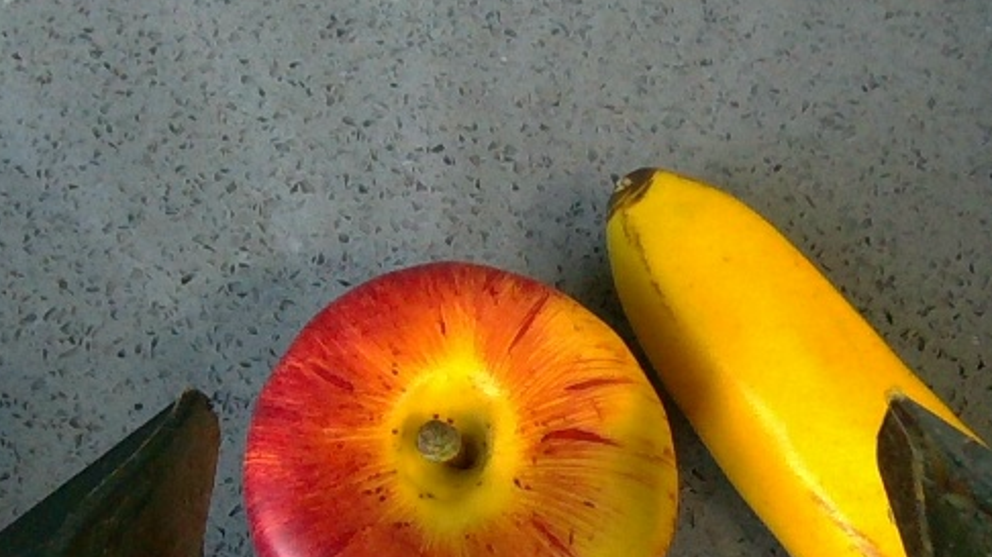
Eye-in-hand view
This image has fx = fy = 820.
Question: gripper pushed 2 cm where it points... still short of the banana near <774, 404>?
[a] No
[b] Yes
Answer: b

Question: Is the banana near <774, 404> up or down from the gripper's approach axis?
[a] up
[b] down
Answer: b

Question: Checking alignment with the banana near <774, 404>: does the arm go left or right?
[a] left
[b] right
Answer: b

